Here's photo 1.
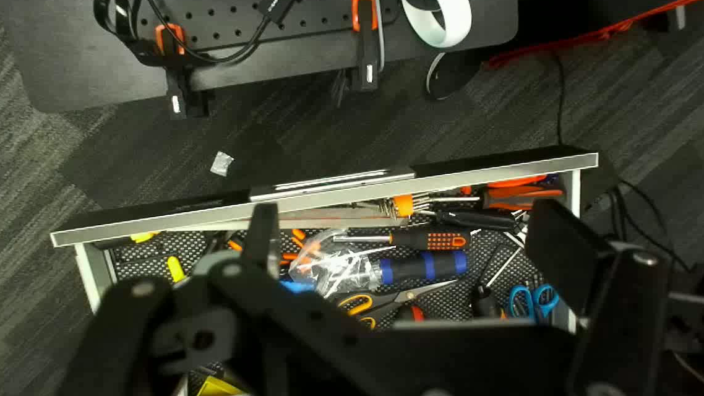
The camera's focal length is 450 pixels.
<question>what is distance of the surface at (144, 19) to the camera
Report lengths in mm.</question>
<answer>563 millimeters.</answer>
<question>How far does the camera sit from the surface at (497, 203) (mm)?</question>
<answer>629 millimeters.</answer>
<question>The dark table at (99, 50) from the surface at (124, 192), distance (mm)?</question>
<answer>932 millimeters.</answer>
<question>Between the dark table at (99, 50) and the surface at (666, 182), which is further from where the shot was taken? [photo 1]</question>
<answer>The surface at (666, 182).</answer>
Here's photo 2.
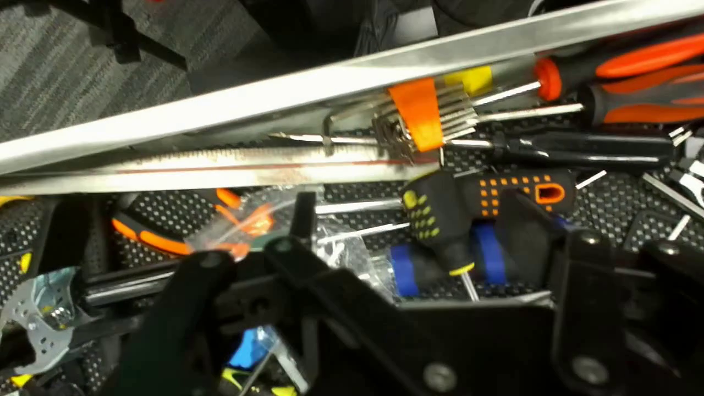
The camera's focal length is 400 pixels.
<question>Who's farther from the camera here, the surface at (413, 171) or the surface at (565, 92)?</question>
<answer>The surface at (413, 171).</answer>
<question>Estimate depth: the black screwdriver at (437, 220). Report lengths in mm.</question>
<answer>319 millimeters.</answer>
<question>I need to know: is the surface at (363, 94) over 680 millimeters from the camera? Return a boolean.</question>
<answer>False</answer>
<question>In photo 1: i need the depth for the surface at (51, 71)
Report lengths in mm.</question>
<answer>583 millimeters.</answer>
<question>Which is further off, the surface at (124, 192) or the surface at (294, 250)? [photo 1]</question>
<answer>The surface at (124, 192).</answer>
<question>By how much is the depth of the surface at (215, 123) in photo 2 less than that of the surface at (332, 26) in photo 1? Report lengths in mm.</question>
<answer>273 millimeters.</answer>
